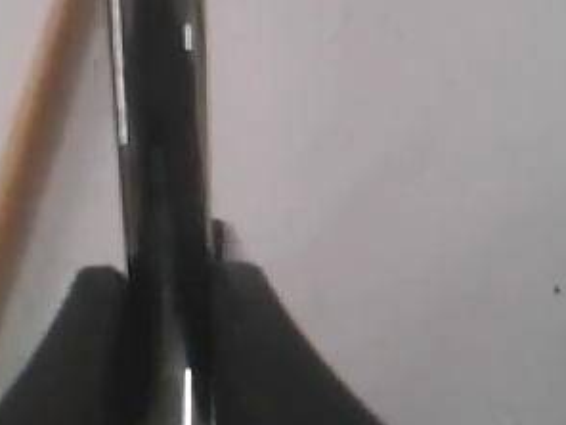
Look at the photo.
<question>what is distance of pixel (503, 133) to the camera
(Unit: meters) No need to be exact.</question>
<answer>Estimated at 0.17 meters.</answer>
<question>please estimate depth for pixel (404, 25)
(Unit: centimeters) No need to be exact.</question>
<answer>Roughly 16 centimeters.</answer>
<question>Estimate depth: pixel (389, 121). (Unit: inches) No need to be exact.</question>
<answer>7 inches from the camera.</answer>
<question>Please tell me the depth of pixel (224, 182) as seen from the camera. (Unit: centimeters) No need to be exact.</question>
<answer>It's 17 centimeters away.</answer>
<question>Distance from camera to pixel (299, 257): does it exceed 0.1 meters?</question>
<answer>Yes</answer>
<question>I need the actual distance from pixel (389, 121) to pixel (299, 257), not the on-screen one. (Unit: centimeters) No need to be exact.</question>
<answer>They're about 3 centimeters apart.</answer>
